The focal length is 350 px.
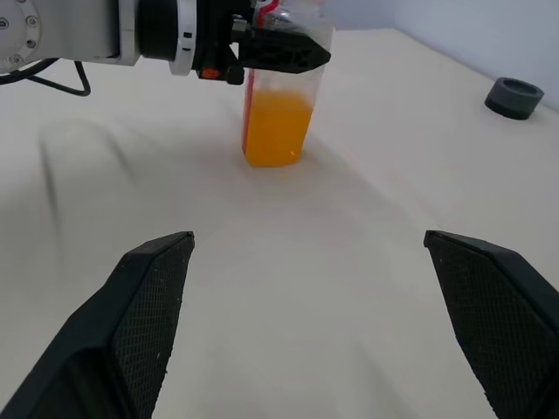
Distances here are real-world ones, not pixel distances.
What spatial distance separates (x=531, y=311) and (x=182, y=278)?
0.258 feet

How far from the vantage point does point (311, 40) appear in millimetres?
253

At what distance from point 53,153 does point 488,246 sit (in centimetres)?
34.0

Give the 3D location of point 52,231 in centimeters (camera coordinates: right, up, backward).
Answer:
(-15.8, -1.6, -24.2)

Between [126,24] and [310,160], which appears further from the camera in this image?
[310,160]

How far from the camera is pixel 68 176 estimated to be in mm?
285

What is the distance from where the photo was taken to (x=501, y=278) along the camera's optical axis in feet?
0.229

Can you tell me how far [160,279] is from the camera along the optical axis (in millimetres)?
76

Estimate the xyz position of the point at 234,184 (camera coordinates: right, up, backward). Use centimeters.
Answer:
(-3.6, 2.2, -30.6)

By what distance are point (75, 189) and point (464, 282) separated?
0.284 meters

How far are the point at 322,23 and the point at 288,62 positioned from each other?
0.039 meters

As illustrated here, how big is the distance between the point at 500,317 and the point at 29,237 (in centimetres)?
27.3

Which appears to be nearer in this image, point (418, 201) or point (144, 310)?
point (144, 310)

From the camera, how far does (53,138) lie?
0.319m

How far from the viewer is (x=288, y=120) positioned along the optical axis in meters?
0.306

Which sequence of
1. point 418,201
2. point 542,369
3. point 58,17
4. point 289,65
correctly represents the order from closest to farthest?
point 542,369 → point 58,17 → point 289,65 → point 418,201

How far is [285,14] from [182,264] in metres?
0.217

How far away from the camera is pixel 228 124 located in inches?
14.85

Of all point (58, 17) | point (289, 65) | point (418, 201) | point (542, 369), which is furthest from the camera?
point (418, 201)

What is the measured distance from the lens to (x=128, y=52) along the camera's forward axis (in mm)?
225

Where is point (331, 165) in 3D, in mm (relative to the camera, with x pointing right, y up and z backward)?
(57, 45, -349)

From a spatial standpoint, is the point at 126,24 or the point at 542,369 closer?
the point at 542,369

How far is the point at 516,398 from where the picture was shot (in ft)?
0.214
